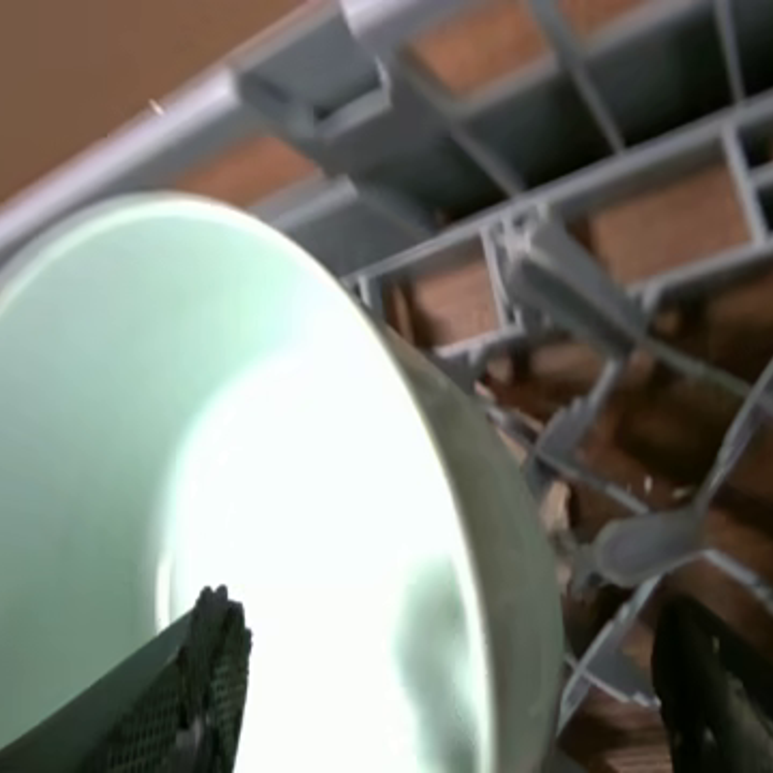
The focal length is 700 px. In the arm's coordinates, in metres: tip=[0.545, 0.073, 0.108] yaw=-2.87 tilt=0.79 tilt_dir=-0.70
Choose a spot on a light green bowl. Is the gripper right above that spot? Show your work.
Light green bowl: pixel (172, 494)
Spot straight below the gripper: (642, 576)
Gap right in the image ≈ -0.078 m
Gap up in the image ≈ 0.020 m
Image right, in the arm's axes = (cos(yaw), sin(yaw)) = (cos(-2.87), sin(-2.87)) = (-0.963, -0.268)
Image up, in the arm's axes = (-sin(yaw), cos(yaw)) = (0.268, -0.963)
Move = gap right × image right + gap up × image up = -0.078 × (-0.963, -0.268) + 0.020 × (0.268, -0.963) = (0.080, 0.002) m
New position = tip + move = (0.545, 0.073) + (0.080, 0.002) = (0.625, 0.075) m
Distance to move = √(0.080² + 0.002²) = 0.080 m
Lined up (within 0.02 m)? 0.080 ≥ 0.02, so no
